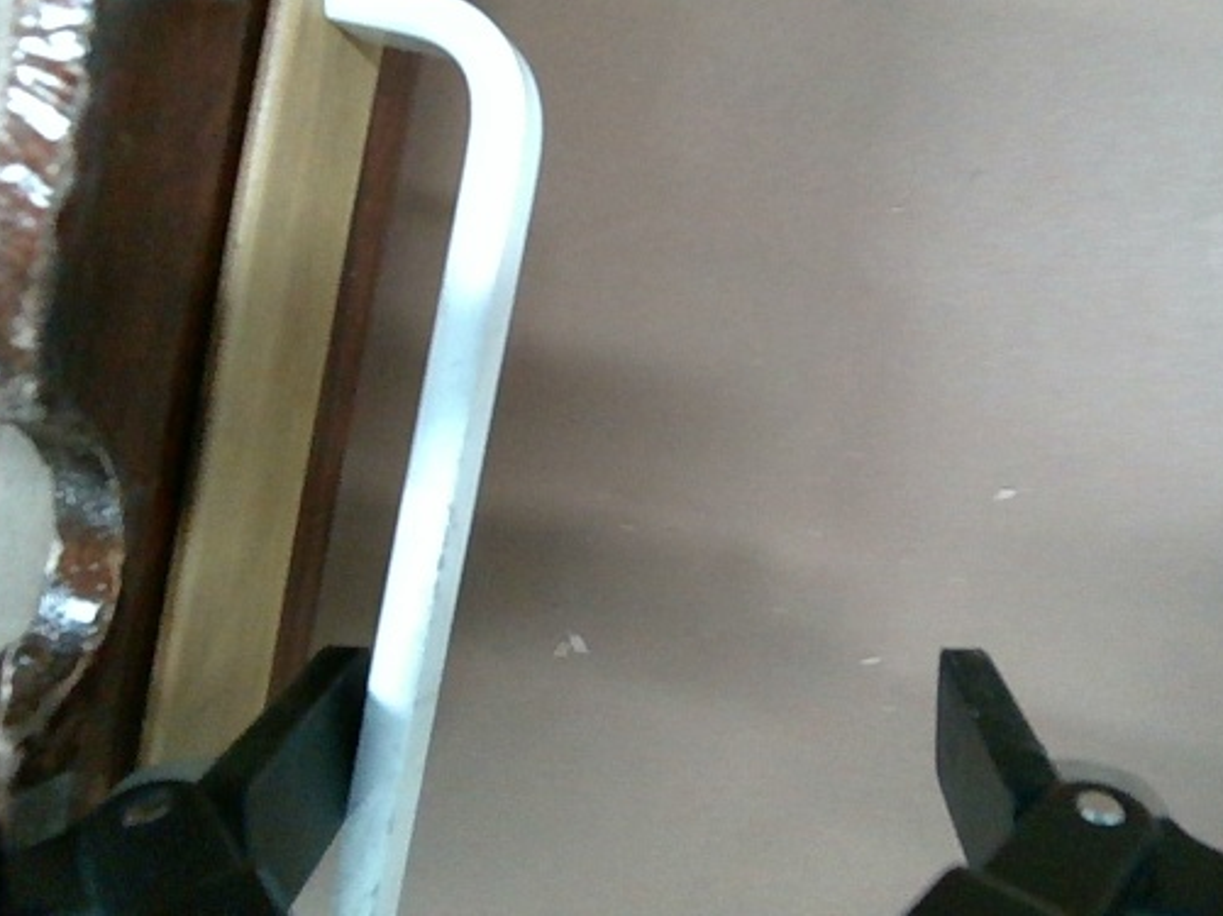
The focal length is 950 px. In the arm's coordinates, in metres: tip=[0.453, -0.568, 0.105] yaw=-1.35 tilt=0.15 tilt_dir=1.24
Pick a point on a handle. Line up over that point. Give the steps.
Handle: at (386, 10)
Spot straight below the gripper: (733, 550)
Offset right in the image: about -0.031 m
Offset up in the image: about 0.110 m
Image right, in the arm's axes = (cos(yaw), sin(yaw)) = (cos(-1.35), sin(-1.35)) = (0.219, -0.976)
Image up, in the arm's axes = (-sin(yaw), cos(yaw)) = (0.976, 0.219)
Move = offset right * image right + offset up * image up = -0.031 * (0.219, -0.976) + 0.110 * (0.976, 0.219) = (0.101, 0.054) m
Target = tip + move = (0.453, -0.568) + (0.101, 0.054) = (0.554, -0.514) m
Distance to move = sqrt(0.101^2 + 0.054^2) = 0.115 m
Already lined up (within 0.02 m)? 0.115 >= 0.02, so no
